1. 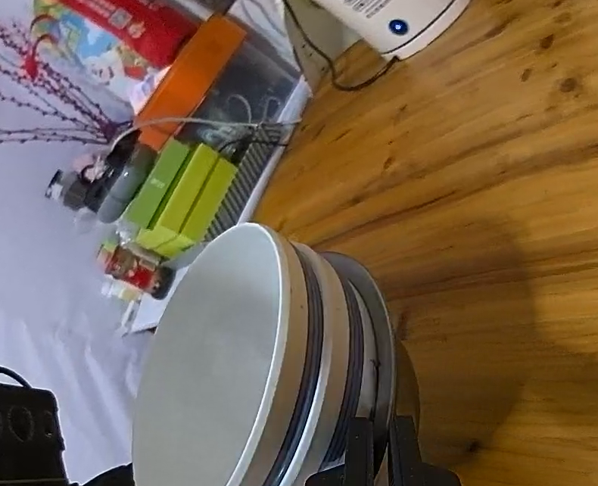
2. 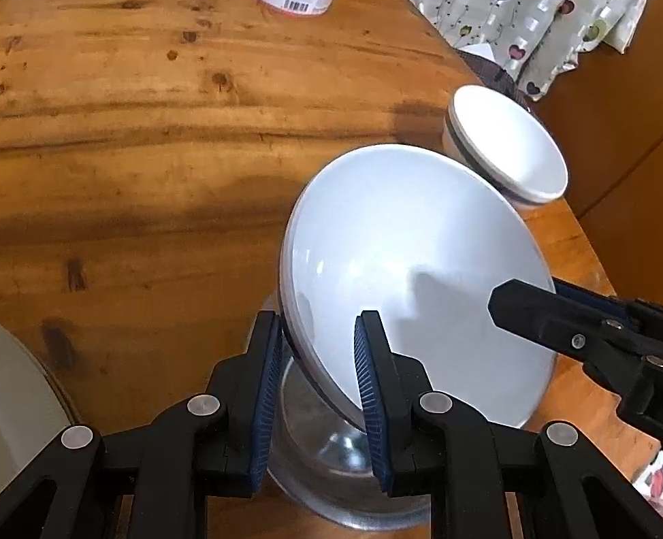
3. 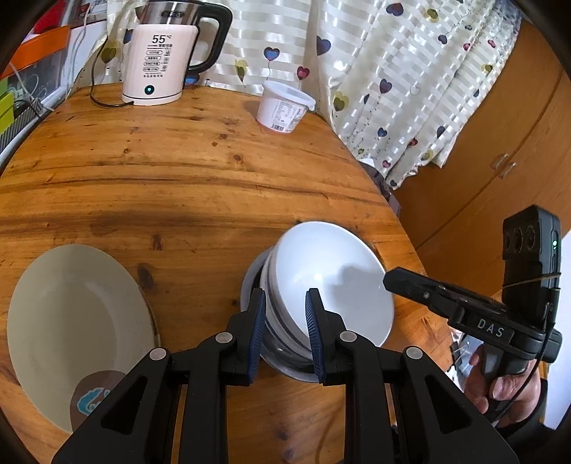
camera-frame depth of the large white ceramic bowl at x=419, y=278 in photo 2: 0.182 metres
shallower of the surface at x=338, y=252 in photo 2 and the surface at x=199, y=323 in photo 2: The surface at x=338, y=252 in photo 2
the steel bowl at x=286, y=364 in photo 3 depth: 0.129 metres
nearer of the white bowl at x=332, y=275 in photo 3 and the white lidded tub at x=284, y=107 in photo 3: The white bowl
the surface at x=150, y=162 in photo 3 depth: 0.243 metres
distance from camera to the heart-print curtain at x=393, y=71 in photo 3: 0.581 metres
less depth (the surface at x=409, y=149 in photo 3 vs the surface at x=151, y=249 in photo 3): The surface at x=151, y=249 in photo 3
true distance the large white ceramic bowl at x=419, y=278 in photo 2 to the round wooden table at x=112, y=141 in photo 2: 0.201 metres
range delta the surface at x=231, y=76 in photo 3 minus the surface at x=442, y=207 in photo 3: -0.346 metres
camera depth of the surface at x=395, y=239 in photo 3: 0.373 metres
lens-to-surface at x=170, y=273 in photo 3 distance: 0.181 metres
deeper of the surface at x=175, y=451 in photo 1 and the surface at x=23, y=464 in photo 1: The surface at x=23, y=464 in photo 1
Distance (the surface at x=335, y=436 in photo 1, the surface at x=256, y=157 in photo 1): 0.653 metres
